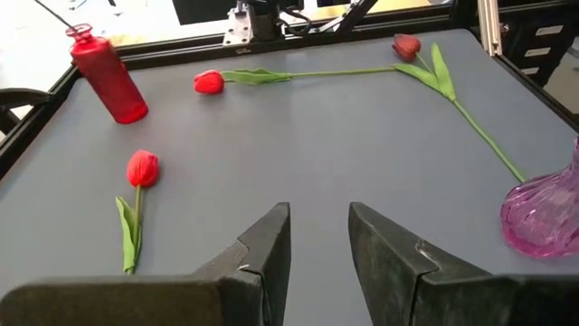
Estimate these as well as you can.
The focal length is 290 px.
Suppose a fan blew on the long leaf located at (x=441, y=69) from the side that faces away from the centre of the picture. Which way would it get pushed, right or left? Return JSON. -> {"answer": "left"}
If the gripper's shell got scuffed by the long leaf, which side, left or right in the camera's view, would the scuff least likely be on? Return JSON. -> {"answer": "left"}
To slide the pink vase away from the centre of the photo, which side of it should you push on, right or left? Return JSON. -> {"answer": "left"}
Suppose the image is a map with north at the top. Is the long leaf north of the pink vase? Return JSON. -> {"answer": "yes"}
